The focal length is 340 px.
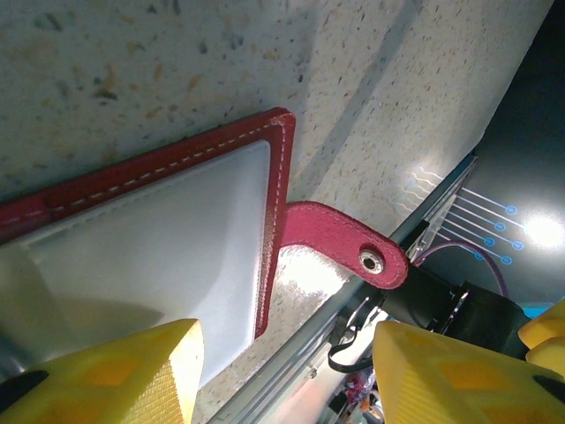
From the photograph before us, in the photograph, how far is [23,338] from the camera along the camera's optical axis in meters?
0.061

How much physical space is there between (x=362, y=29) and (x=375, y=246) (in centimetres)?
6.9

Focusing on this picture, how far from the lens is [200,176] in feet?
0.239

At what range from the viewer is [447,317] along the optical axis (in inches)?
13.07

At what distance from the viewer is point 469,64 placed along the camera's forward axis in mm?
232

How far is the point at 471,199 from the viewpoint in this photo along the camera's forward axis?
1.973ft

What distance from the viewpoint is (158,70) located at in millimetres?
61

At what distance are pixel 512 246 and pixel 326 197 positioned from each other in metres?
0.585

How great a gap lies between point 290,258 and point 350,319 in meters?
0.192

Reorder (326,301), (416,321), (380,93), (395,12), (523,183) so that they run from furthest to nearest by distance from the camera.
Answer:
(523,183)
(416,321)
(326,301)
(380,93)
(395,12)

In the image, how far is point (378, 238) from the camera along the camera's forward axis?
0.114 metres

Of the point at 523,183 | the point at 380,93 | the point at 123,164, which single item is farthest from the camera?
the point at 523,183

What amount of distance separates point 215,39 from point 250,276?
2.79 inches

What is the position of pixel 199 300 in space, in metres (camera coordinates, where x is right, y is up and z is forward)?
(-0.023, -0.025, 0.097)

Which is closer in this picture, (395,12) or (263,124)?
(263,124)

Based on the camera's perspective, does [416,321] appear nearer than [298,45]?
No

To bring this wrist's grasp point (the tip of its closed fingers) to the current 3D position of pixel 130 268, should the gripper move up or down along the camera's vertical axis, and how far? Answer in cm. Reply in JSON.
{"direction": "up", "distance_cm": 2.2}

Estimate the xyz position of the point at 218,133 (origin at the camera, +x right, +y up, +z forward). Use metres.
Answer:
(-0.014, 0.017, 0.075)

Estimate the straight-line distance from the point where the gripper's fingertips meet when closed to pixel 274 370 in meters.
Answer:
0.161

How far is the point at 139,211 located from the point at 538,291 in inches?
28.18

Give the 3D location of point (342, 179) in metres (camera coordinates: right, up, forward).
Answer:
(0.027, 0.014, 0.155)

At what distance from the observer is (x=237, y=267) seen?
0.103 meters

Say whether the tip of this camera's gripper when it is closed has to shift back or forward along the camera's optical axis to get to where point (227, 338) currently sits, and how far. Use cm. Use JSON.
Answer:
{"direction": "forward", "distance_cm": 3.0}

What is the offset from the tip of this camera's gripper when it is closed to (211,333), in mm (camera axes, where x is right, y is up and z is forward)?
(-24, -6, 19)

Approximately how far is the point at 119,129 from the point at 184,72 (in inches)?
0.64

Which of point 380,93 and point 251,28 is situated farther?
point 380,93

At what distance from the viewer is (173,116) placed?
0.225 ft
